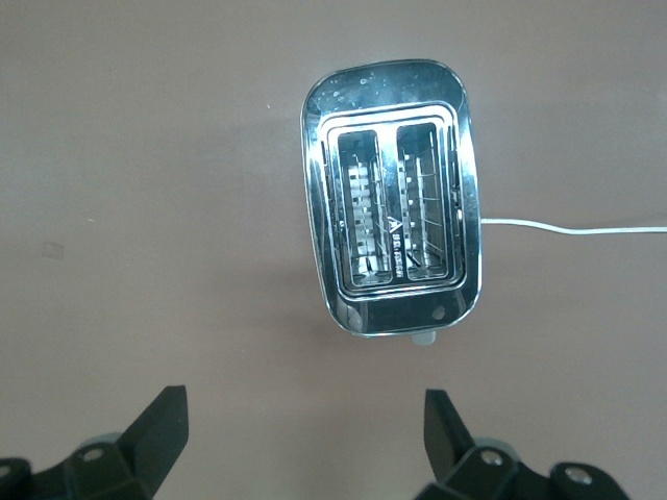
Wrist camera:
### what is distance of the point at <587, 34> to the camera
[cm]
51

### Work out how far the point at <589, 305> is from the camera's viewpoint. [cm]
56

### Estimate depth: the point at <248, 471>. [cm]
61

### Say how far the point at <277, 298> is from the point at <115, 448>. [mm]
457

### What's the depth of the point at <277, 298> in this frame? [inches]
23

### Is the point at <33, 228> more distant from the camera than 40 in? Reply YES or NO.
NO.

